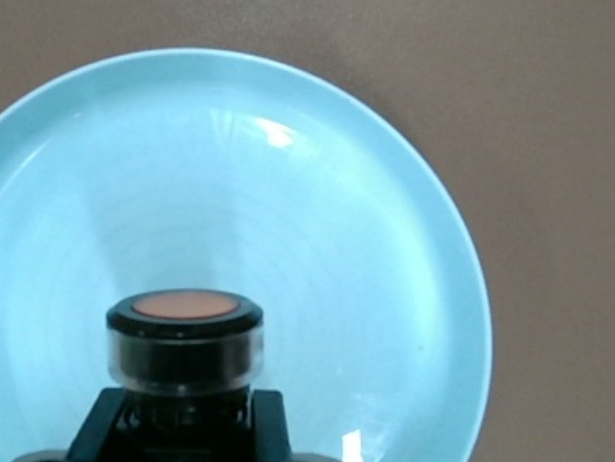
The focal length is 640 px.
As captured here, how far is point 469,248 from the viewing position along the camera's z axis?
0.199 metres

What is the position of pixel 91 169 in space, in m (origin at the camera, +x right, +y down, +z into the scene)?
(-0.072, -0.020, 0.203)

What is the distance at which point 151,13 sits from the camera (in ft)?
0.666

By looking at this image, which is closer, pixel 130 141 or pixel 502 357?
pixel 130 141

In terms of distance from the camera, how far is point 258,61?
0.639 feet

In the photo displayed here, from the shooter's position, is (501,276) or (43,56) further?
(501,276)

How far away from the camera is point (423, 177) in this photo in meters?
0.201

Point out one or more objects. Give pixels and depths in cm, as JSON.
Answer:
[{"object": "blue plate", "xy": [189, 184], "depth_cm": 20.7}, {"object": "orange switch", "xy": [186, 341], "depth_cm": 12.9}]

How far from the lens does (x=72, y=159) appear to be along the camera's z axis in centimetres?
20.1

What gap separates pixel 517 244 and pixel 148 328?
0.452 ft

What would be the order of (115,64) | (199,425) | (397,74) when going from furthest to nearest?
(397,74)
(115,64)
(199,425)

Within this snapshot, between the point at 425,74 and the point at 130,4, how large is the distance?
0.328 feet

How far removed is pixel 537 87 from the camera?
0.708 feet

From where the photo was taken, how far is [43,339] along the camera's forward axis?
0.685ft

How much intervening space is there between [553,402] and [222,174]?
137 mm

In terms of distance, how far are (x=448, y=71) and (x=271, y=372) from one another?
0.116 metres

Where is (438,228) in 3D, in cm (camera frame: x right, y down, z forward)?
(4.0, -0.1, 20.5)

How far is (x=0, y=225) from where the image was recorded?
0.659 ft
